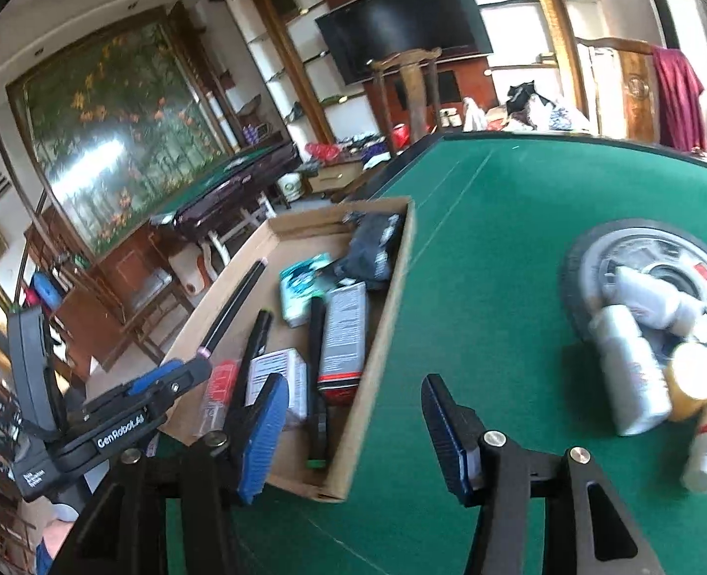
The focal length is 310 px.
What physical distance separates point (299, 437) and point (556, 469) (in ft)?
0.55

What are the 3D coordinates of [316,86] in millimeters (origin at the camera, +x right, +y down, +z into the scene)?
(-343, -1880, 2392)

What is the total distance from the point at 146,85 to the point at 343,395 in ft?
11.34

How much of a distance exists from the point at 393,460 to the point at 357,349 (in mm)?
77

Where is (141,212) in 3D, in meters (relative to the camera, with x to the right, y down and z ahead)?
(-1.987, -0.730, 2.312)

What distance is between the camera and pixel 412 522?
0.13 metres

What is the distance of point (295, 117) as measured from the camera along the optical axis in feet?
8.74

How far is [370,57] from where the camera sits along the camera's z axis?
1842mm

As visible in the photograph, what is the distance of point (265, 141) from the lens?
301.6 cm

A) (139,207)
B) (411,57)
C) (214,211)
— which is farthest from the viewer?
(139,207)

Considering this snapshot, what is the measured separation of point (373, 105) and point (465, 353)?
264.7 centimetres

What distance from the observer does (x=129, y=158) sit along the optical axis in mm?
2112

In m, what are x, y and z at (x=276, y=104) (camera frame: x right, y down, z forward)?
(-0.763, -1.815, 2.568)

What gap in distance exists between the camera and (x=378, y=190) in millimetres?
476

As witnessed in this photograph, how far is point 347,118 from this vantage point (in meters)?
2.53

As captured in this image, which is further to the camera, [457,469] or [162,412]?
[162,412]

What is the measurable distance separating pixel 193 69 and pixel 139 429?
368.2 cm

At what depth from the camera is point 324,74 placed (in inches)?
88.88

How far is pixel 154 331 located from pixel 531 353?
2.41m

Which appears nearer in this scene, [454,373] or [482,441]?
[482,441]

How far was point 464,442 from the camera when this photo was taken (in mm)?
73

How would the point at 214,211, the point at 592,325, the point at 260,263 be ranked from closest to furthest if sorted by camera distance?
the point at 592,325, the point at 260,263, the point at 214,211

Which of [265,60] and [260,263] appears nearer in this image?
[260,263]
